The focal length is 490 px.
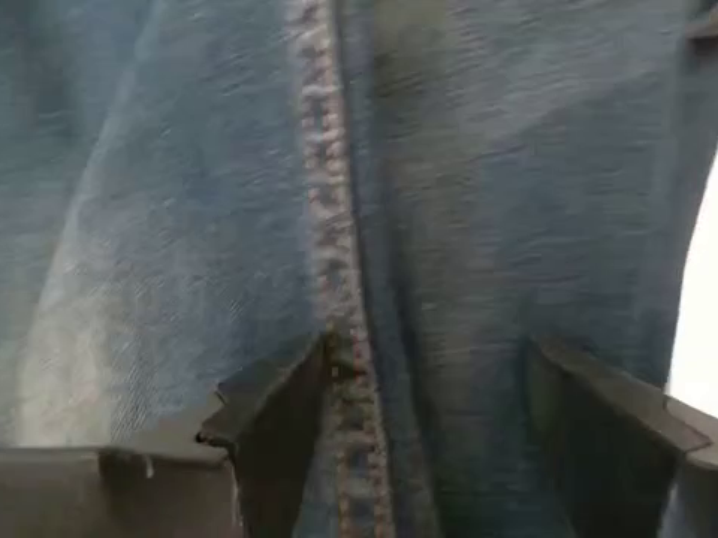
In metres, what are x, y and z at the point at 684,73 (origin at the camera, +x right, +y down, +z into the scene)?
(0.066, -0.040, 0.096)

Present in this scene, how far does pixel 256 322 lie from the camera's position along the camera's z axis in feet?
0.389

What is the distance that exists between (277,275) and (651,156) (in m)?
0.086

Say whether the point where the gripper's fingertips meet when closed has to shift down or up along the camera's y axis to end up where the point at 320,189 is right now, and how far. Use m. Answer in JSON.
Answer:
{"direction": "up", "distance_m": 0.037}

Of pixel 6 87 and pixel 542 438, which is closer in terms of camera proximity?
pixel 542 438

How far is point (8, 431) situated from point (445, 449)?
12.1 cm

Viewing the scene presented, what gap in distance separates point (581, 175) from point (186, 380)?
106 mm

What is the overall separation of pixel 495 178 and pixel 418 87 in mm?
27

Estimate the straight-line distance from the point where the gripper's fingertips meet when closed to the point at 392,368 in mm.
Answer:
7

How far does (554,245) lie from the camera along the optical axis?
0.333 ft

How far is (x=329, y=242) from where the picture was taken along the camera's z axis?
0.111 metres

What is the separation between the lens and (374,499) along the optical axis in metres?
0.111

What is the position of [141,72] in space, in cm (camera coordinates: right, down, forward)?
(-5.5, -5.0, 12.4)

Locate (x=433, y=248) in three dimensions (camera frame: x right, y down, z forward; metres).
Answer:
(0.016, -0.004, 0.107)

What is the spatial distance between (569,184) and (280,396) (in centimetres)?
7.2

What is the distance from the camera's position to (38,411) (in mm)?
137

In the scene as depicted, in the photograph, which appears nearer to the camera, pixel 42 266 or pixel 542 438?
pixel 542 438

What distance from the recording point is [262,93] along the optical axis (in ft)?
0.377

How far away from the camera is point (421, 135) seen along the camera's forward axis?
0.107 m

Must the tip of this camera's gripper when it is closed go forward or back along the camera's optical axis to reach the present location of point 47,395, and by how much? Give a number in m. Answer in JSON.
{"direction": "forward", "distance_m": 0.028}

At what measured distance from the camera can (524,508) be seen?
0.101 metres

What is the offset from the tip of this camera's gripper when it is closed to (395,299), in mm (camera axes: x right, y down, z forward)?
(-6, -12, 0)

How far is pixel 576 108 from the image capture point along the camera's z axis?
9.9 centimetres

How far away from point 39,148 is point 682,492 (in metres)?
0.160
